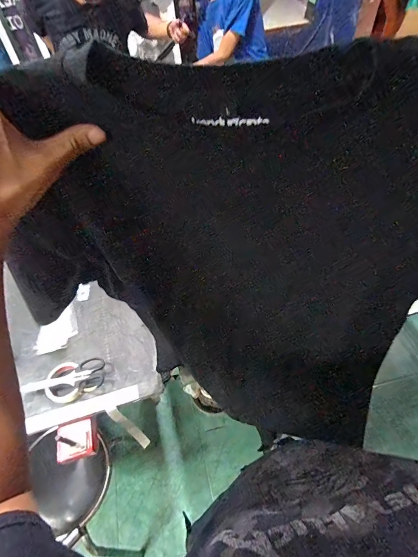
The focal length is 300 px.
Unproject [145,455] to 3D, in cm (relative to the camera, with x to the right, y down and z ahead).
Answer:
(-30.1, 83.3, 140.5)

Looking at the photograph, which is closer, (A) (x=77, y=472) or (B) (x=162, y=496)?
(A) (x=77, y=472)

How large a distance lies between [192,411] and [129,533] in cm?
54.4

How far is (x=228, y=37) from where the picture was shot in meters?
1.561

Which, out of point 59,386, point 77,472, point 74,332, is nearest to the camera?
point 59,386

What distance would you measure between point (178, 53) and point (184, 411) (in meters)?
2.293

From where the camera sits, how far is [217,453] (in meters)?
1.426

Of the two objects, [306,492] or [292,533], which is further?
[306,492]

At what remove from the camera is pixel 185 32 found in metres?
1.386

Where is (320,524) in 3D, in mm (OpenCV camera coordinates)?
(89, 196, 238)

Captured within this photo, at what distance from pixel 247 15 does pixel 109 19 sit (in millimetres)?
732

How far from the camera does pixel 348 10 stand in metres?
2.037

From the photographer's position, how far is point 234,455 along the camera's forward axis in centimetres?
143.2

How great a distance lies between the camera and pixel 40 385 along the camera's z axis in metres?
0.720

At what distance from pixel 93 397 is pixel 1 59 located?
7.495 ft

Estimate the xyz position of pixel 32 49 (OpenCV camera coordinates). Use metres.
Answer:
(-1.091, -1.415, 1.845)

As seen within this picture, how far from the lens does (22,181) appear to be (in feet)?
0.794

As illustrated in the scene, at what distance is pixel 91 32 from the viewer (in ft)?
4.313

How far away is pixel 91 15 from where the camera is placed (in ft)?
4.194

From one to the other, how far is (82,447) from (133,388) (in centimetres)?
16.1

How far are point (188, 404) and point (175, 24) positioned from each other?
183.4 centimetres

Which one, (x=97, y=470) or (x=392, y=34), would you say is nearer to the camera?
(x=97, y=470)

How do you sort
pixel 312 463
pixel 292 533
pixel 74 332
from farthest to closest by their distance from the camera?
pixel 74 332 → pixel 312 463 → pixel 292 533
